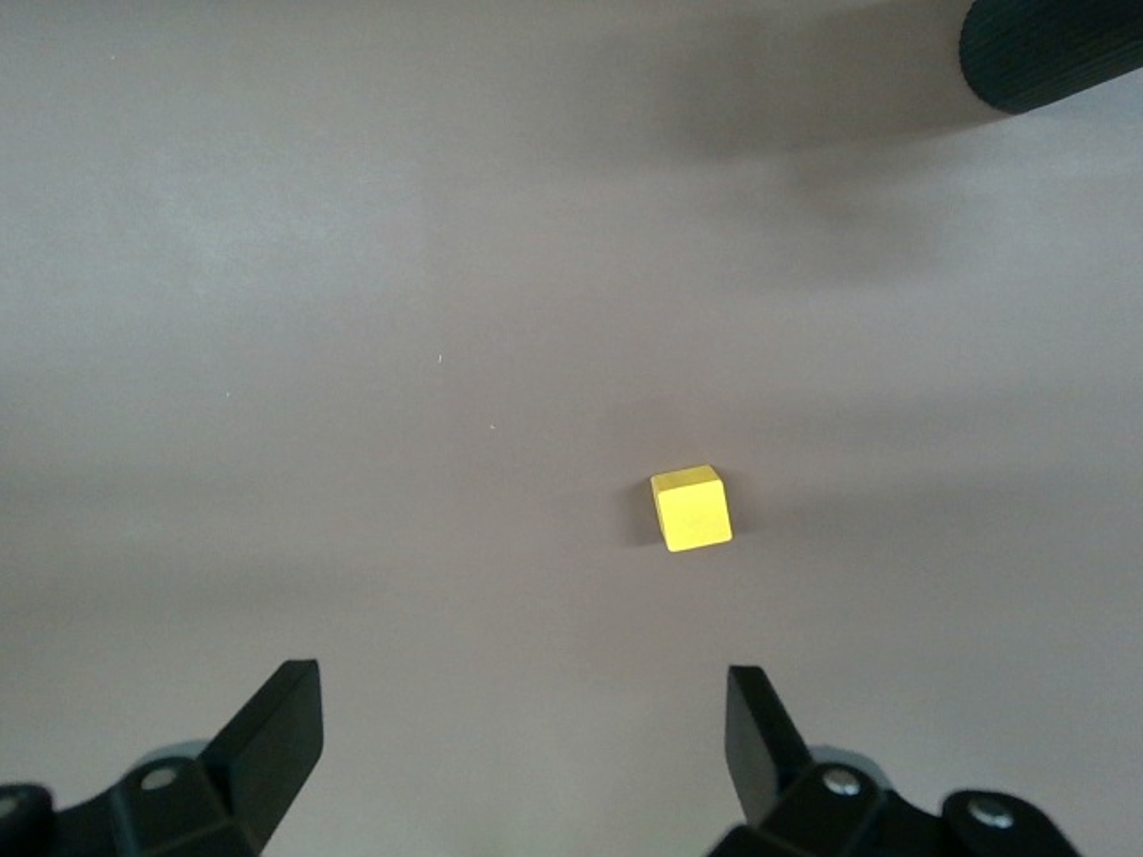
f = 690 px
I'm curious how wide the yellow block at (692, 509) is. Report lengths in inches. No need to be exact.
2 in

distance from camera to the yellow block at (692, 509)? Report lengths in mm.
523 mm

